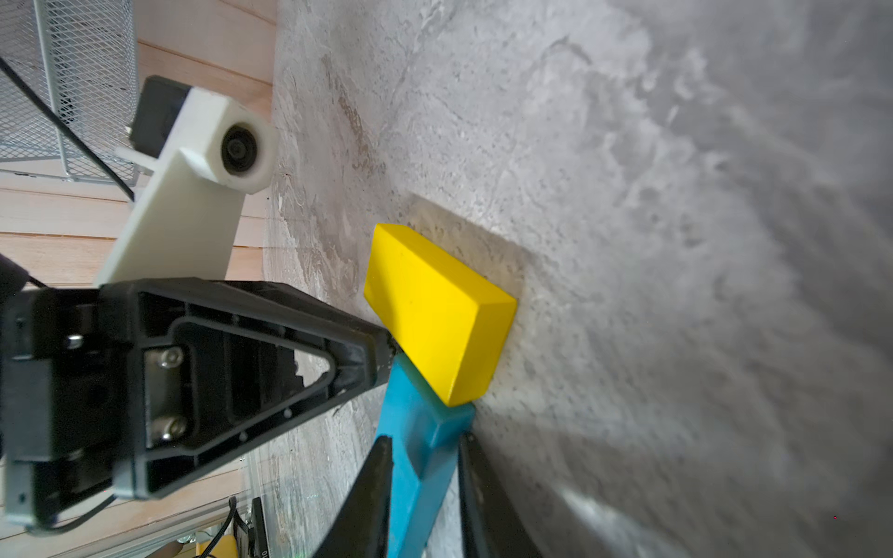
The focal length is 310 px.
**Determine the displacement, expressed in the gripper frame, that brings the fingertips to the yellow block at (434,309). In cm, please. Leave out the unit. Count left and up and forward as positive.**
-0.1, 4.2, 1.0

